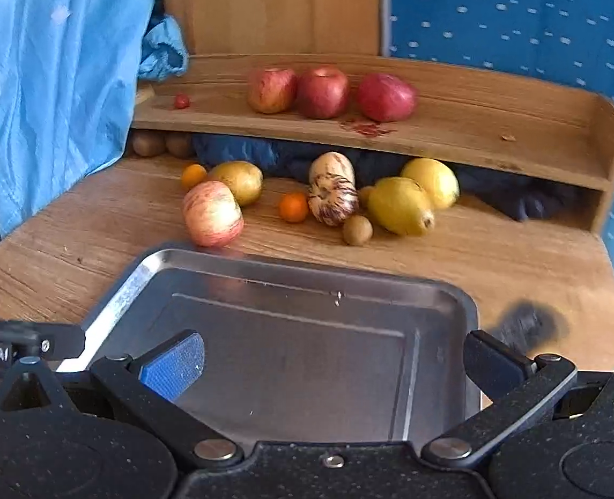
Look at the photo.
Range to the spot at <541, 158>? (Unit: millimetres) It's roughly 351 millimetres from the lens.
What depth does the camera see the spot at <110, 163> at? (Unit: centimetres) The depth is 57.4 centimetres.
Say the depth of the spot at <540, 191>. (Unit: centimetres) Maybe 36.8 centimetres.
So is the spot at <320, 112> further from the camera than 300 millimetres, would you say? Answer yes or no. yes
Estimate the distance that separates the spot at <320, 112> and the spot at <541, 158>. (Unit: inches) Roughly 10.2 inches.
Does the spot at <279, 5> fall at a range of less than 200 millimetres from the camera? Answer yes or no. no
